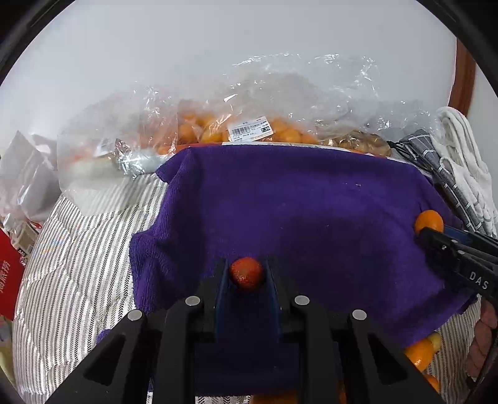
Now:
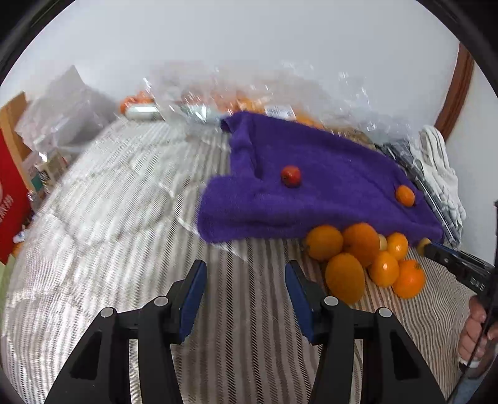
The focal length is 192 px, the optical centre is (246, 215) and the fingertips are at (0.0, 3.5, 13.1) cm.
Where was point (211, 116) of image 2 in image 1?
[149, 164]
